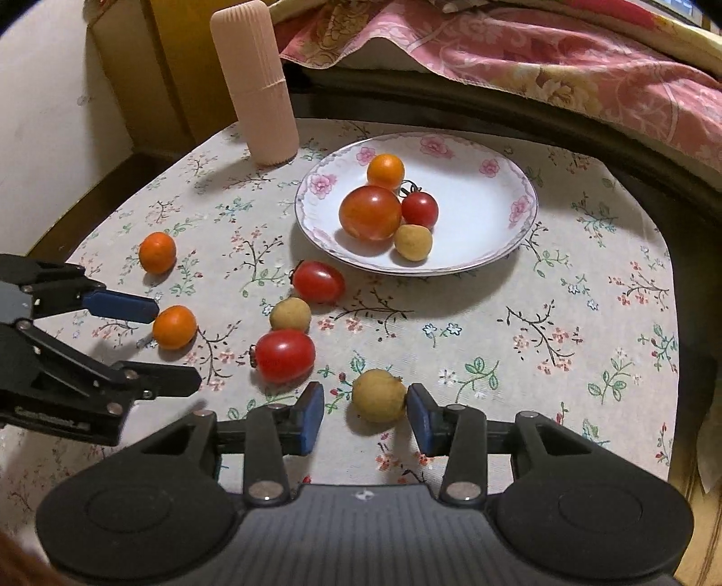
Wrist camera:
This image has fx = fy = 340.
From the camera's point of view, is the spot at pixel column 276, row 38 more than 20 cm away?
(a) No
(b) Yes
(b)
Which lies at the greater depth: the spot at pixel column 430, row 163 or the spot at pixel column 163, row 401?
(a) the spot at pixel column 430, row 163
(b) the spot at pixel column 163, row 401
(a)
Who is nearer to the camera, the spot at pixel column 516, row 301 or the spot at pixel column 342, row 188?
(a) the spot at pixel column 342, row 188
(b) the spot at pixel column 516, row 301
(b)
